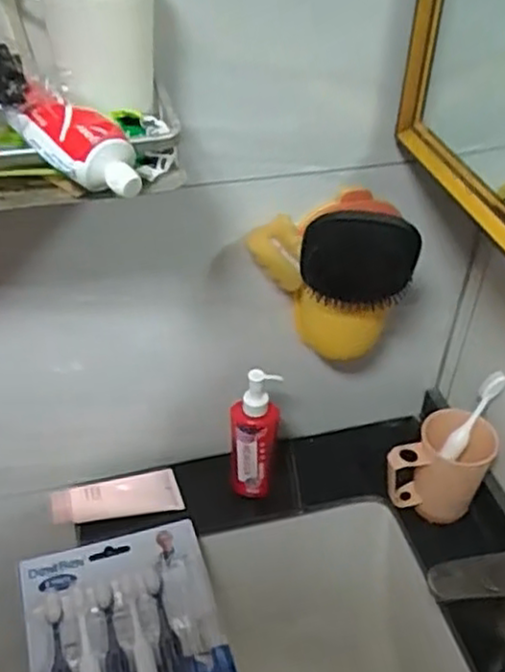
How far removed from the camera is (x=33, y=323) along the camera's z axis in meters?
0.689

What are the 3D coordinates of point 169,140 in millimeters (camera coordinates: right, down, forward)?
(-55, -129, 478)

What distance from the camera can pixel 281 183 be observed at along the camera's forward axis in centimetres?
68.5

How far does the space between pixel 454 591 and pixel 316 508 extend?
24.7cm

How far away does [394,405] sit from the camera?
3.029ft

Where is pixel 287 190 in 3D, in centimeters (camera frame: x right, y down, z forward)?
(3.3, -13.9, 69.4)

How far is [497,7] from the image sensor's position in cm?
62.5

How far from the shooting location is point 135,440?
833 mm

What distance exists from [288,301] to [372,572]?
0.349 m

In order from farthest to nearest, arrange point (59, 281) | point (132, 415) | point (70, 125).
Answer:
point (132, 415) > point (59, 281) > point (70, 125)

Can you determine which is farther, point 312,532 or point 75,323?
point 312,532

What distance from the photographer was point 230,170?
0.658 m

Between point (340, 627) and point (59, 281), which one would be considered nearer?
point (59, 281)

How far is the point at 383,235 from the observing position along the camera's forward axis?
24.09 inches

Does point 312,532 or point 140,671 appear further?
point 312,532

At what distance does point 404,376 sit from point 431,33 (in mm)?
410

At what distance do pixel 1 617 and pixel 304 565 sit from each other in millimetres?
418

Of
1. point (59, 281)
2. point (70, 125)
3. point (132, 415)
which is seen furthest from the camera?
point (132, 415)

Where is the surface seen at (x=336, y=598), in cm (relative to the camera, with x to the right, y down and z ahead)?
(9.7, 30.3, 82.2)

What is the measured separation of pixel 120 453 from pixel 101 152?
0.488m

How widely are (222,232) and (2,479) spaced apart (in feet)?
1.295

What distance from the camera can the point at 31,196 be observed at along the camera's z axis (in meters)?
0.489

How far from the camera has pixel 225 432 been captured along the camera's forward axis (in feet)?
2.805
